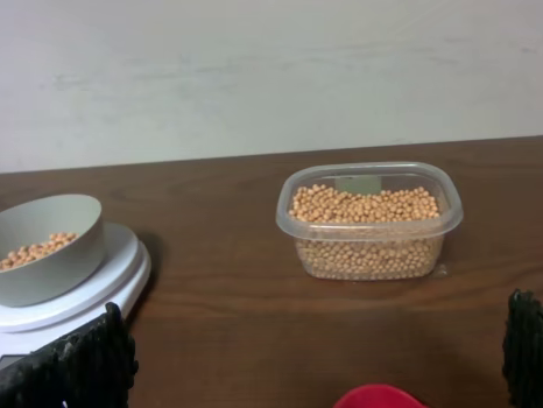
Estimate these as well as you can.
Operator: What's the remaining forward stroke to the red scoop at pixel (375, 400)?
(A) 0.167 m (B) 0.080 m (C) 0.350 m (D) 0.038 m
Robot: (B) 0.080 m
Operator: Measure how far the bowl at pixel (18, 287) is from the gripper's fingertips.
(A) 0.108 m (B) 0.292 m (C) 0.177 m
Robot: (B) 0.292 m
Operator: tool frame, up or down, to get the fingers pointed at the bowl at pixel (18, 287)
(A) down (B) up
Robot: (A) down
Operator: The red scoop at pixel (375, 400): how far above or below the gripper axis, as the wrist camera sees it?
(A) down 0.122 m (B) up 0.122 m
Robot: (A) down 0.122 m
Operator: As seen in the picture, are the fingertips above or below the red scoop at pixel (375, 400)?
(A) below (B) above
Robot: (B) above
